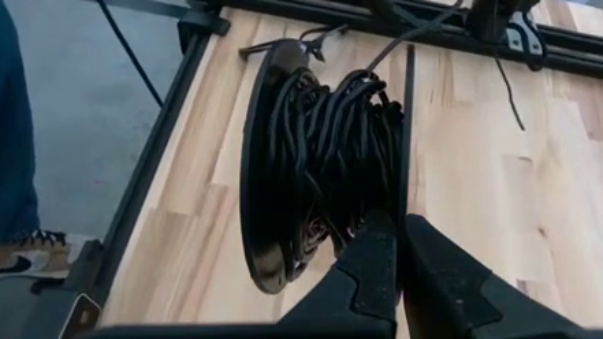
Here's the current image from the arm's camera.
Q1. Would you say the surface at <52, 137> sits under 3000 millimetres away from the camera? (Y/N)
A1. Y

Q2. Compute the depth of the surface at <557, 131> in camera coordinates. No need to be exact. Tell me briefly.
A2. Roughly 528 millimetres from the viewpoint.

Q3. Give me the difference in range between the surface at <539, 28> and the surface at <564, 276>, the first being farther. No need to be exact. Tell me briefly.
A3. About 194 millimetres.

